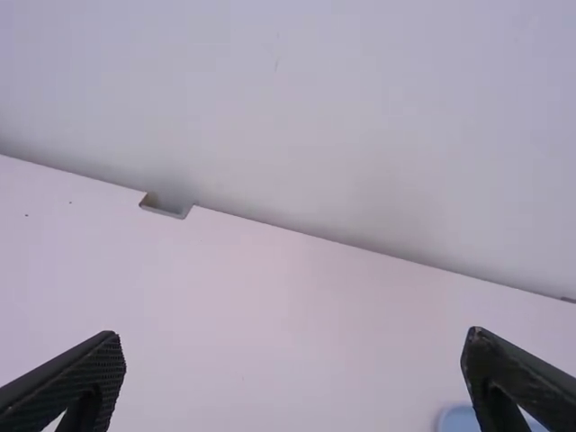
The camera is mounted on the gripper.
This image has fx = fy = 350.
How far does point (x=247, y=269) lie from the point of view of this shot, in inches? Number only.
16.5
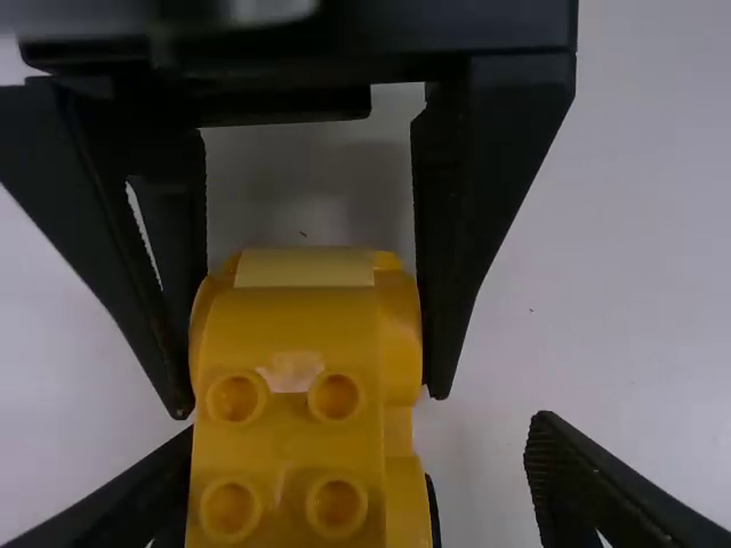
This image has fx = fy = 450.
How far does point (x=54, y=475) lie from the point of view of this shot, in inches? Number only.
4.8
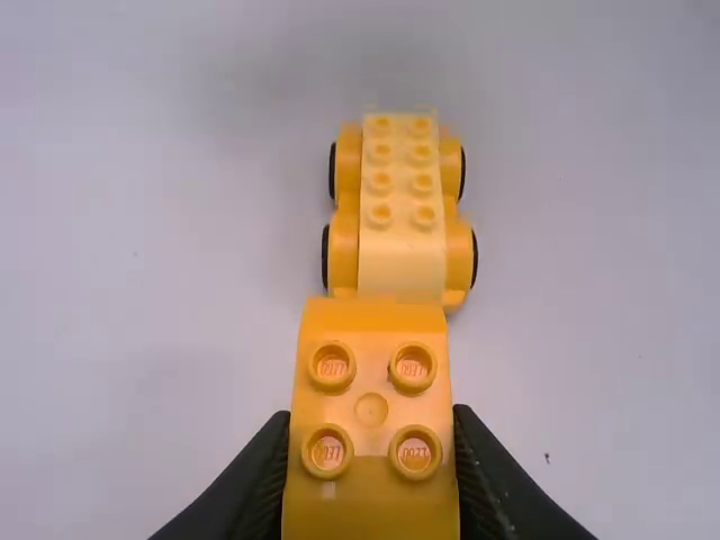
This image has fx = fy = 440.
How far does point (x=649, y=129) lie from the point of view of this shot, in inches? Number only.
9.6
